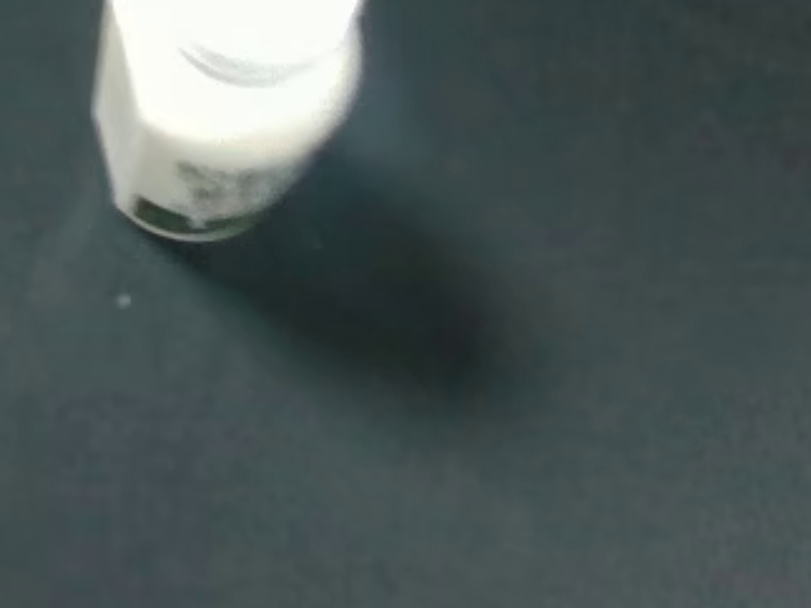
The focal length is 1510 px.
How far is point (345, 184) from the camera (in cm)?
45.9
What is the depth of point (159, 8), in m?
0.31
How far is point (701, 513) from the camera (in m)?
0.45
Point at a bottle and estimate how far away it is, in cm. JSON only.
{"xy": [229, 38], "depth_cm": 30.1}
